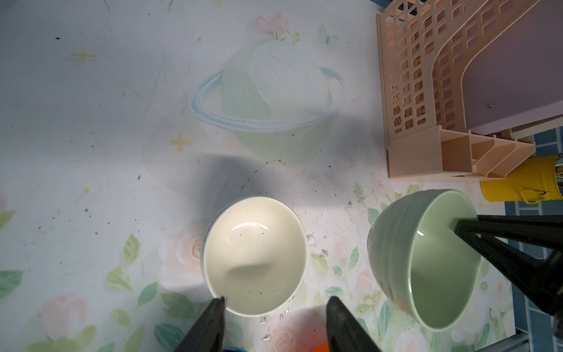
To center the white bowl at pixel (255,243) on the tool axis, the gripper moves 2.8 cm left and 10.0 cm down.
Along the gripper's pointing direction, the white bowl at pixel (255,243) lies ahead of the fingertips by 14.9 cm.
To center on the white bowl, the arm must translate left.
